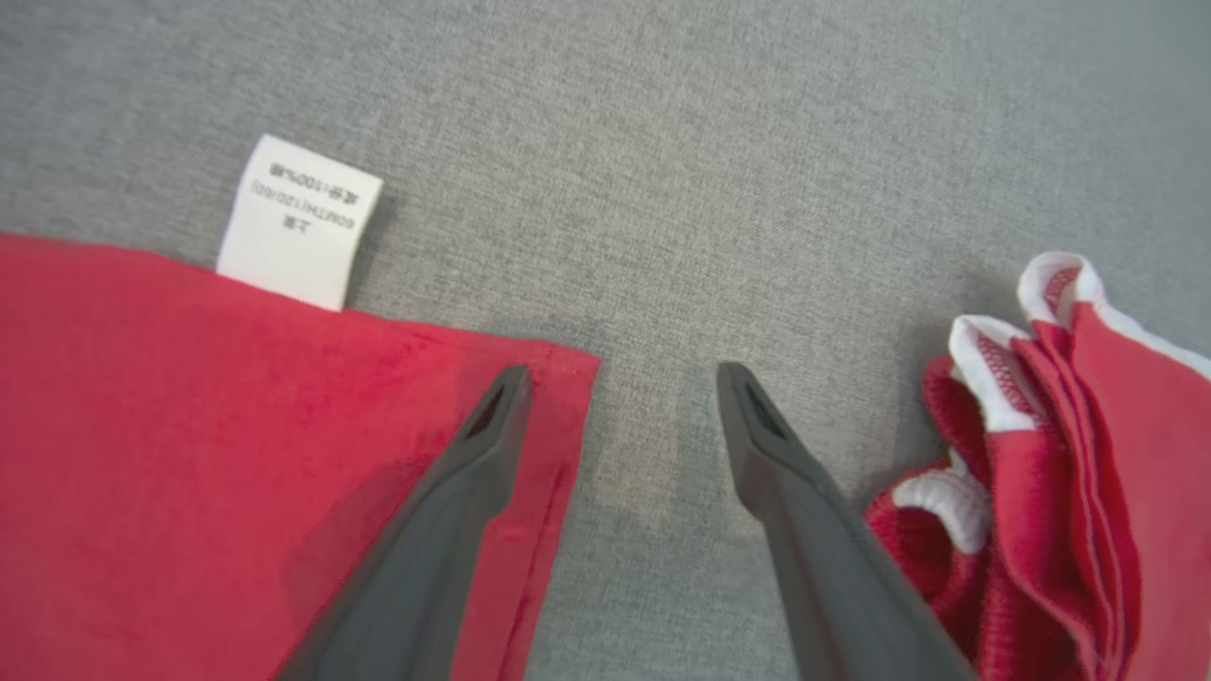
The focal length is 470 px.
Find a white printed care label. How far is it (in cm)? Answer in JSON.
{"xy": [305, 197], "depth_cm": 9.5}
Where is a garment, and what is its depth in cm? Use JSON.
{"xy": [229, 419], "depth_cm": 9.8}
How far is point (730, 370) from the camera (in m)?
0.104
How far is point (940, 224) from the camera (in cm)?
15.0
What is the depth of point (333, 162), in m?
0.097
